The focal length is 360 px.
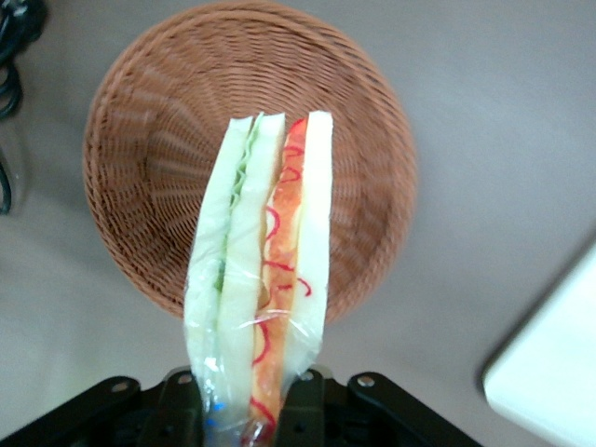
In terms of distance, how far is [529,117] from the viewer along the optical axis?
0.325 meters

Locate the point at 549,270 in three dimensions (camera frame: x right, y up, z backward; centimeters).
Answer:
(25.1, -4.2, -36.1)

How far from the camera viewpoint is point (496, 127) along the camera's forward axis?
329mm

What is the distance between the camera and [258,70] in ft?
1.062

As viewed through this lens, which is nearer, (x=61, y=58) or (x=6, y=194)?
(x=61, y=58)

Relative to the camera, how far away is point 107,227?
13.20 inches

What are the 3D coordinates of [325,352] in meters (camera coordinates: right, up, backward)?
(0.029, -0.141, -0.411)

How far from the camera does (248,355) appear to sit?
0.109 metres

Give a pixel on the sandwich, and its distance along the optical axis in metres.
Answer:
[261,270], 0.120 metres

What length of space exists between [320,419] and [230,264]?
0.183 feet

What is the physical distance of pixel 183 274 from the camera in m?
0.374

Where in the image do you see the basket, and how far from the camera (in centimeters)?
[372,169], 32.3 centimeters

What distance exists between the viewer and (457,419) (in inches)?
16.46

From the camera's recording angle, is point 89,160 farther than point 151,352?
No

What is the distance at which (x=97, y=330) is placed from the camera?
1.421ft

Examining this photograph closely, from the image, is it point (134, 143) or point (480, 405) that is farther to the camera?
point (480, 405)

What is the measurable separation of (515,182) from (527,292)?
0.386 feet

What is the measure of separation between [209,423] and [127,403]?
0.083 ft

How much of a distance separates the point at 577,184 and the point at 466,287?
0.140 metres
